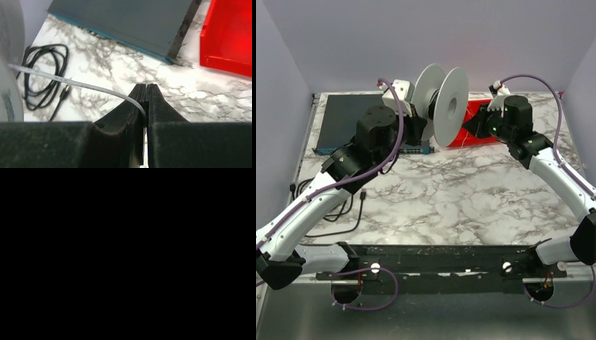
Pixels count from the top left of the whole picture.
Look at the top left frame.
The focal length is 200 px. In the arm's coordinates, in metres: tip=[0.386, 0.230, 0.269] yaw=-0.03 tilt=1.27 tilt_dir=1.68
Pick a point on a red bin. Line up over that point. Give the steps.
Red bin: pixel (249, 16)
Spot straight below the gripper: (208, 117)
Error right in the picture ≈ 0.101 m
Error up in the picture ≈ 0.184 m
Picture right, in the arm's axes = (cos(yaw), sin(yaw)) = (cos(-0.03), sin(-0.03)) = (1.000, -0.030)
Picture up, in the arm's axes = (-sin(yaw), cos(yaw)) = (0.030, 1.000)
Move = error right × picture right + error up × picture up = 0.101 × (1.000, -0.030) + 0.184 × (0.030, 1.000) = (0.107, 0.181) m
Goal = tip + move = (0.386, 0.230) + (0.107, 0.181) = (0.493, 0.411) m
Distance to move = √(0.107² + 0.181²) = 0.210 m
Already lined up (within 0.02 m)? 0.210 ≥ 0.02, so no
